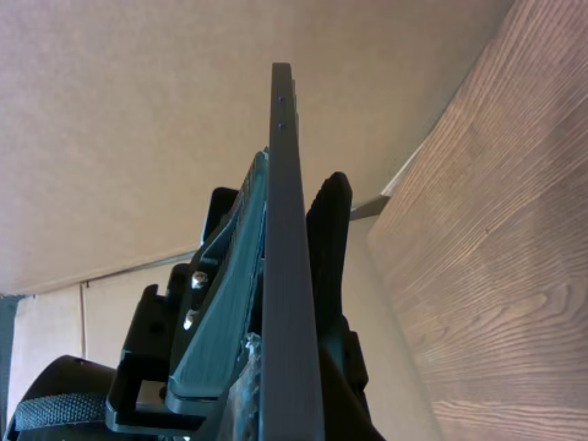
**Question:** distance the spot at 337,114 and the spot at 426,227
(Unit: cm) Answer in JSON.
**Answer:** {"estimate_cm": 27.4}

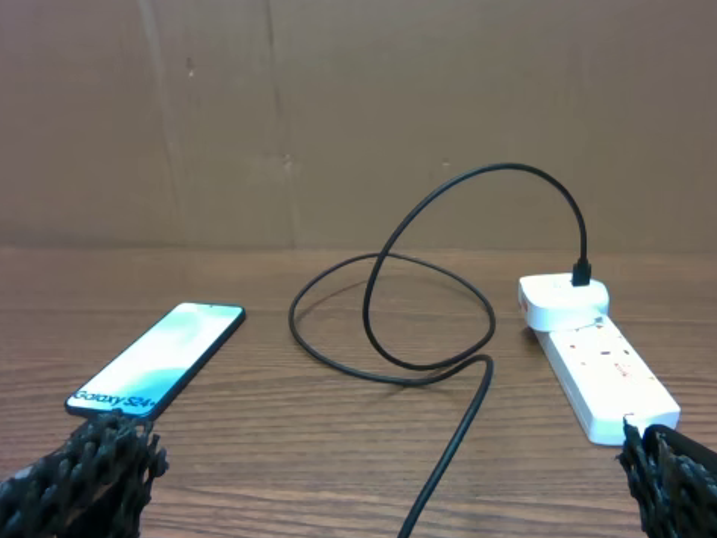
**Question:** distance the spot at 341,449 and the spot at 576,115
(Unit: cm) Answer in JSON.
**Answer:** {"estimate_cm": 44.0}

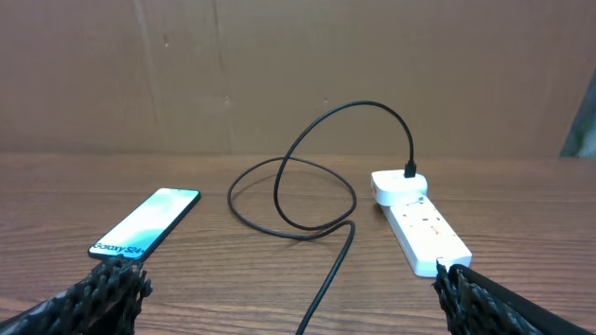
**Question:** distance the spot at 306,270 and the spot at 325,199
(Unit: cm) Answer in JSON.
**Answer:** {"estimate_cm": 15.2}

